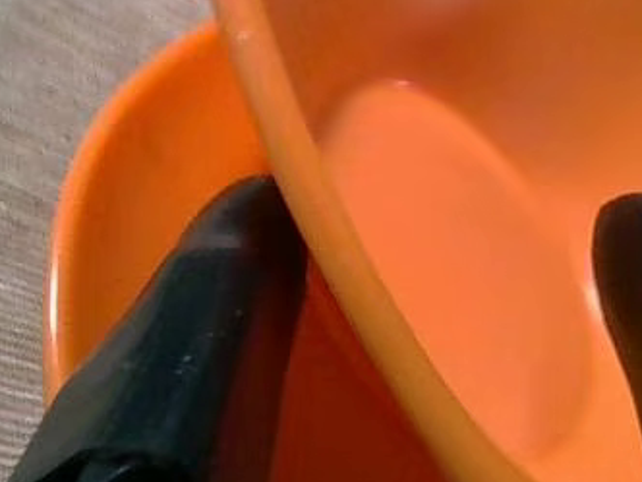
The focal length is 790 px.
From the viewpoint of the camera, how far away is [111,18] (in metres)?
0.158

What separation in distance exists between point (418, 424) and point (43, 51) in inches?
4.20

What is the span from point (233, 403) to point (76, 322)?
0.040 m

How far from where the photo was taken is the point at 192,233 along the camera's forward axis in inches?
3.62

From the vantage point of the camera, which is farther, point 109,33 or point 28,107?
point 109,33

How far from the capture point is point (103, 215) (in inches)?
4.40

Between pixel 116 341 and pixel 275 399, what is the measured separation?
0.023 meters

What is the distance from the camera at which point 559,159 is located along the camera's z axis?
0.203 meters

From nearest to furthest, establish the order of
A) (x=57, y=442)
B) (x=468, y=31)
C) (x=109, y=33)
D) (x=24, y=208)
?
(x=57, y=442) < (x=24, y=208) < (x=109, y=33) < (x=468, y=31)

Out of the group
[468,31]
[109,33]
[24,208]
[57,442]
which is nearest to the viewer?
[57,442]

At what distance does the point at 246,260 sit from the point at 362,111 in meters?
0.101

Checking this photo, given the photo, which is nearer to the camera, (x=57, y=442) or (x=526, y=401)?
(x=57, y=442)

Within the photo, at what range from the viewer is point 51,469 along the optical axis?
6.5 cm

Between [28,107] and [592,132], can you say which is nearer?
[28,107]

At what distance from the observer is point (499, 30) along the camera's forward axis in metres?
0.193

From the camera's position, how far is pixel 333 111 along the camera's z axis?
0.558ft

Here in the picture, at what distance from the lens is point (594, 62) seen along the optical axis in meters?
0.202

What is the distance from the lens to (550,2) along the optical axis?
0.196 meters

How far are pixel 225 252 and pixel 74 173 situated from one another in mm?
41

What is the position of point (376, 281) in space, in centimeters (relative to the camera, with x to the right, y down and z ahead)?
(0.5, 0.4, 7.1)

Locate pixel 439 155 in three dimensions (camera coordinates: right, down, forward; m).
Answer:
(0.029, -0.021, 0.188)

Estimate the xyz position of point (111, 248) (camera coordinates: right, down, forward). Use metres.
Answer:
(-0.029, 0.001, 0.111)
